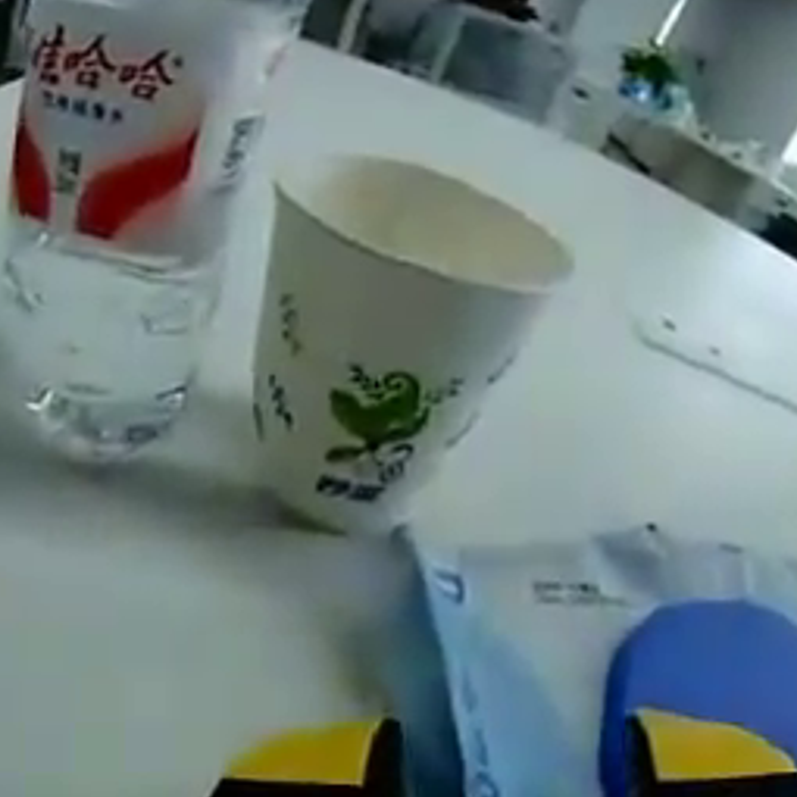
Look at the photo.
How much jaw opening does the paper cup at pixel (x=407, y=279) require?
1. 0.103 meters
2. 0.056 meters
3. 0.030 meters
2.

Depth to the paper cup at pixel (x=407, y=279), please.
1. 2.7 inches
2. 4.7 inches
2.

